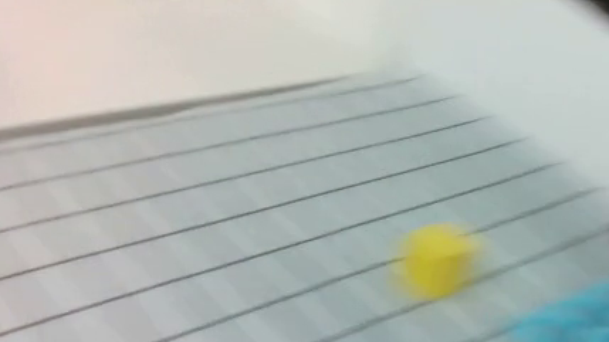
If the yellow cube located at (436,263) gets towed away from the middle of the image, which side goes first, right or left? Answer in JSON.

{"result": "right"}

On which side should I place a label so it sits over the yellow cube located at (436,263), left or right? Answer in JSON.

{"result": "right"}

